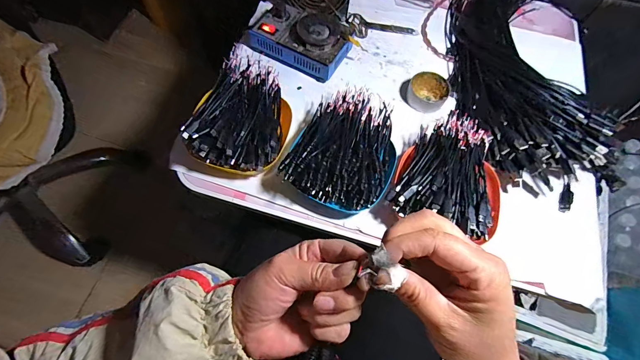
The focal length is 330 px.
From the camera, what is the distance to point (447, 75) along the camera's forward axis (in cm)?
56.0

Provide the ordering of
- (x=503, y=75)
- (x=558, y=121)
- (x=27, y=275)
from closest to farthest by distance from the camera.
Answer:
(x=558, y=121), (x=503, y=75), (x=27, y=275)

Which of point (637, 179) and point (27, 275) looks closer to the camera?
point (637, 179)

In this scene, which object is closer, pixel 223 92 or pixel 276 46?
pixel 223 92

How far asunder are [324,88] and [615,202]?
775 millimetres

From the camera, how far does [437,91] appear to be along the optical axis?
53.4 cm

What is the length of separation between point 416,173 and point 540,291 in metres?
0.21

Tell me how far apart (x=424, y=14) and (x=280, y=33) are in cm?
29.1

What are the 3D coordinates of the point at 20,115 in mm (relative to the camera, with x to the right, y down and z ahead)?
(-514, -111, 561)

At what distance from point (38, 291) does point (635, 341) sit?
4.852 feet

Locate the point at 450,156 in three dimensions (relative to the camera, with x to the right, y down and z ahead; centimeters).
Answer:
(16.6, -3.0, 41.7)

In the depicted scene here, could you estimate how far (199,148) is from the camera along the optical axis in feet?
1.36

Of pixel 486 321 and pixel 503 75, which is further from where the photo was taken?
pixel 503 75

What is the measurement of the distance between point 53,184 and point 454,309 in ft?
3.46

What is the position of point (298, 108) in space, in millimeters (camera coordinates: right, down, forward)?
(-34, -112, 513)

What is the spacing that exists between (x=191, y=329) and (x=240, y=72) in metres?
0.36

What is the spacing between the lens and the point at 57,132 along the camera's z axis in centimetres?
57.3

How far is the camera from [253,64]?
48.2cm

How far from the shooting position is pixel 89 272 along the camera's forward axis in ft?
3.45

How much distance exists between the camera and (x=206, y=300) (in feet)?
0.82

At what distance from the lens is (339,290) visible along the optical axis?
0.720 feet

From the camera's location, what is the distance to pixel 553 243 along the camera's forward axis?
0.45 m

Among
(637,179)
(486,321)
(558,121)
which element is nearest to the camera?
(486,321)
